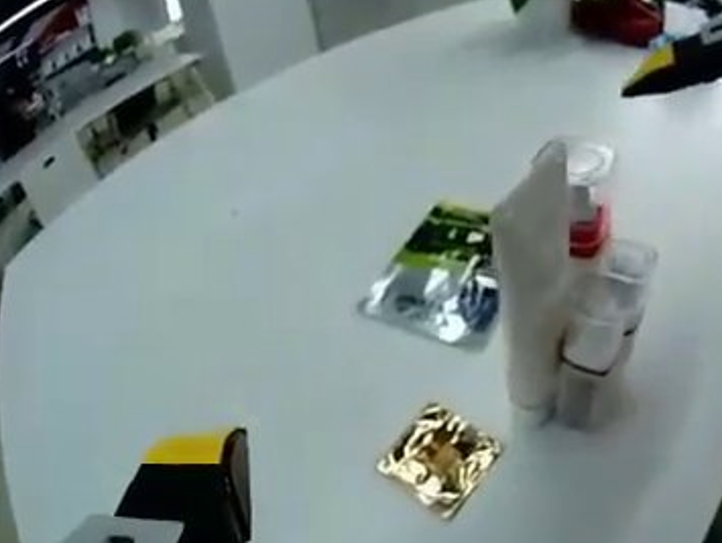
(1) Which of the tall white tube at 531,281 and the white oval table at 234,216 is at the greater distance from the camera?
Solution: The white oval table is the more distant one.
(2) From the camera's point of view, which is nearer: the spot at pixel 535,17 or the red-lidded jar at 592,230?
Solution: Going with the red-lidded jar at 592,230.
(3) When you look at this picture and think about how far things are from the camera, which would you say is nearer, the green-and-silver sachet at 440,273 or the gold sachet at 440,462?
Solution: Pretty sure it's the gold sachet.
(4) Which is at a greater distance from the camera, the spot at pixel 527,365 or the spot at pixel 340,495?
Solution: The spot at pixel 340,495 is the more distant one.
(5) Now find how far the green-and-silver sachet at 440,273 is from the spot at pixel 194,226. Measure in meters.
Solution: I'd say 0.368 metres.
(6) Could you estimate how much farther the spot at pixel 466,74 is from the camera than the spot at pixel 556,421 in meters?
Solution: 0.496 metres behind.
(7) Is the spot at pixel 629,397 farther from the camera than the spot at pixel 194,226?
Solution: no
(8) How far are the spot at pixel 535,17 and the spot at pixel 340,495 from each other in meters?
Solution: 0.998 metres or so.
